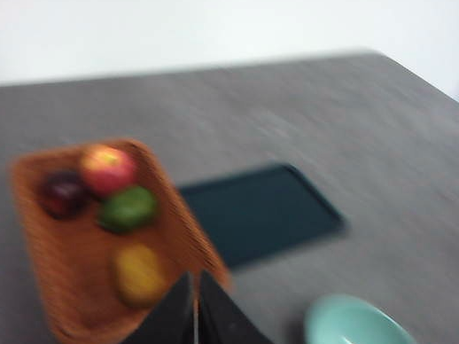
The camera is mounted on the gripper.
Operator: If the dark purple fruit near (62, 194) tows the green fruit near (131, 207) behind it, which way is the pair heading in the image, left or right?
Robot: left
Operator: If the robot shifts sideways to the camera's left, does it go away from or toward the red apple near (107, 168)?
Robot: toward
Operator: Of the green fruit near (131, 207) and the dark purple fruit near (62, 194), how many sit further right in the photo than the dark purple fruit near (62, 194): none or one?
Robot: one
